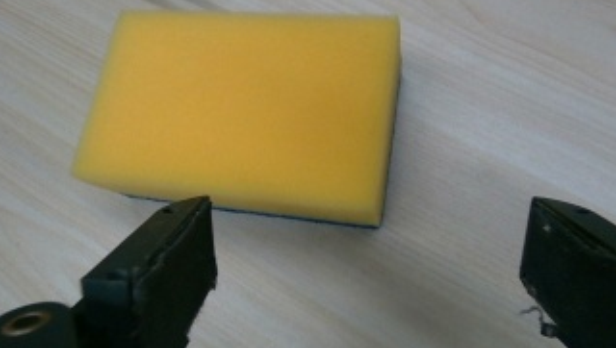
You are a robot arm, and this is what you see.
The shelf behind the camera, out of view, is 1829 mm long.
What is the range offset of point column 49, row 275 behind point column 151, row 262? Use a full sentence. The additional distance from the camera to point column 49, row 275, beyond point column 151, row 262, is 11.1 cm.
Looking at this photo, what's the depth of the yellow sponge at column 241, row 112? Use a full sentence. The camera sees the yellow sponge at column 241, row 112 at a depth of 14.6 cm.
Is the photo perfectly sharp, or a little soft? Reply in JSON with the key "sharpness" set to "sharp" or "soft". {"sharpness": "soft"}
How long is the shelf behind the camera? 1829 mm long
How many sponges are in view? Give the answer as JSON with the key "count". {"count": 1}
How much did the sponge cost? The photo can't tell me what the sponge cost.
